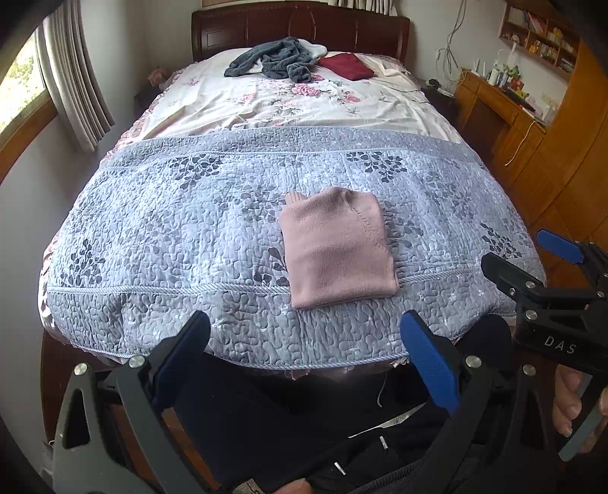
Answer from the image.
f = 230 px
viewer distance to the spot at column 429, row 200 (cm) = 61.4
the spot at column 144, row 105 depth value (cm) = 133.5
depth margin the spot at column 186, row 89 over the spot at column 287, row 326 (cm) = 57.7
camera range to the spot at column 444, row 280 (cm) = 48.7
range to the spot at column 113, row 190 (cm) = 57.6
the spot at column 263, row 122 range from camera (cm) = 81.7
the spot at column 429, row 200 distance from the spot at column 186, row 89 (cm) = 140.0
